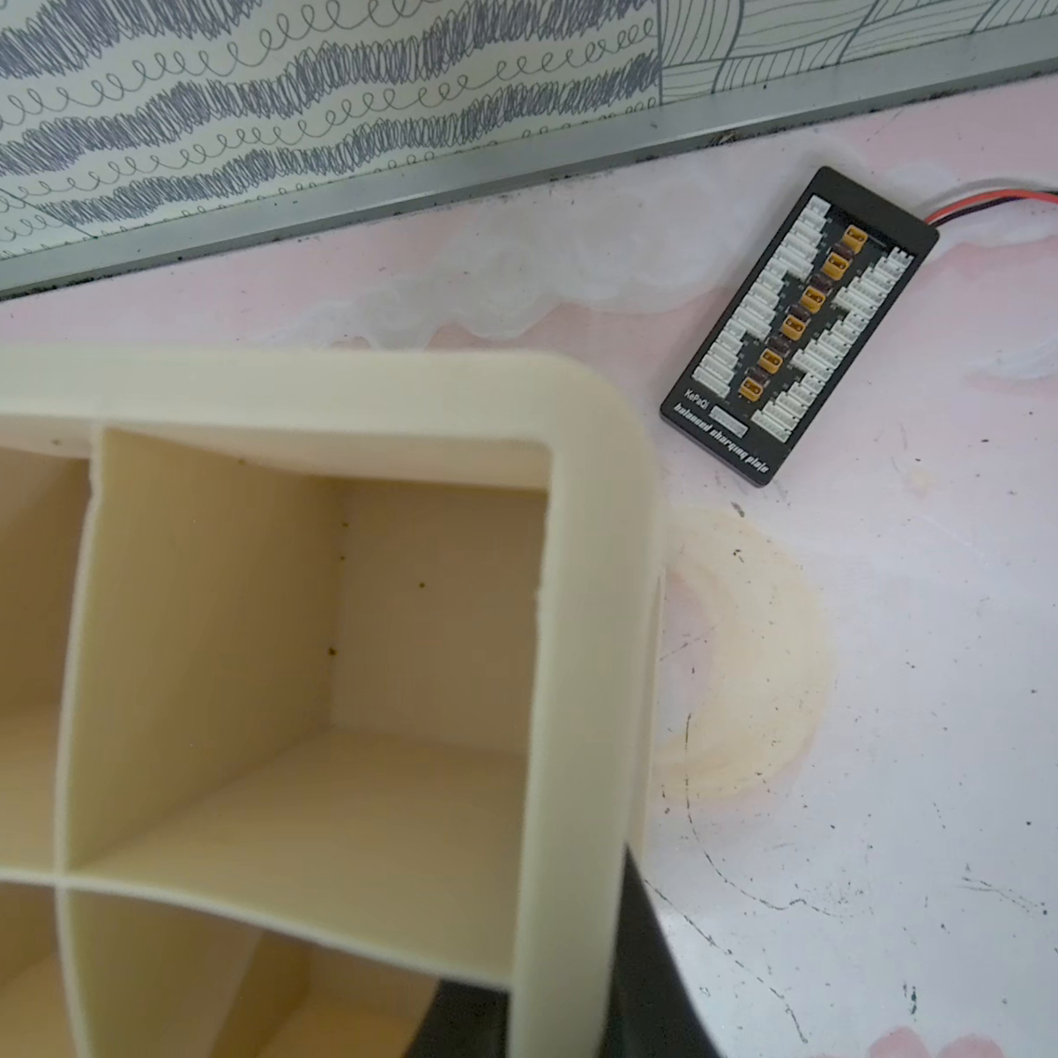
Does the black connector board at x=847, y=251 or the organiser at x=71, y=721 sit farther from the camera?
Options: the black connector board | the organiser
the black connector board

